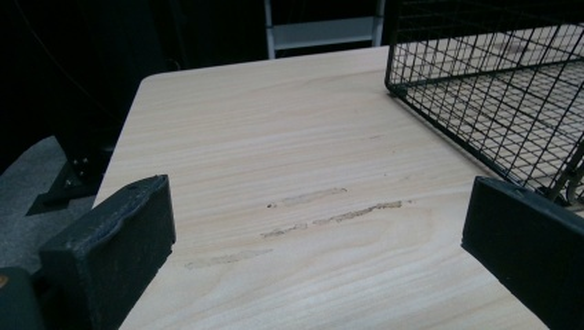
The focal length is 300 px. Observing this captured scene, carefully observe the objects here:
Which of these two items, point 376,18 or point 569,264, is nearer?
point 569,264

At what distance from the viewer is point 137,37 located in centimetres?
124.7

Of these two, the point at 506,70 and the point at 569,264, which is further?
the point at 506,70

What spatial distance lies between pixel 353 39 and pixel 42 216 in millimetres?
1982

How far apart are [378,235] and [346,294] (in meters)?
0.047

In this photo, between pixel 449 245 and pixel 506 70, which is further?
pixel 506 70

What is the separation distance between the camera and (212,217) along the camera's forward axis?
0.691 ft

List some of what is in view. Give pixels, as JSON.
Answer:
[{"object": "basket", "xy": [496, 90]}]

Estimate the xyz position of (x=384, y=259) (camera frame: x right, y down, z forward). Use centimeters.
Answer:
(5.4, 5.5, 17.4)

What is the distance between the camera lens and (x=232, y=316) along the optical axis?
0.152 metres

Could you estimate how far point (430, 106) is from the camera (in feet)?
1.049

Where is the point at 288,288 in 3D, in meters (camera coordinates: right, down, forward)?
(-0.002, 0.067, 0.163)

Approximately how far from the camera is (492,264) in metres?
0.078

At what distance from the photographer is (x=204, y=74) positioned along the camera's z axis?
447 mm

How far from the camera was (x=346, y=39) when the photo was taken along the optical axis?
2.030 metres

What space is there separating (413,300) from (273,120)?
0.728ft

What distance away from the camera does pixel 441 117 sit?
0.981 feet

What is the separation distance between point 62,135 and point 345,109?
4.153 ft
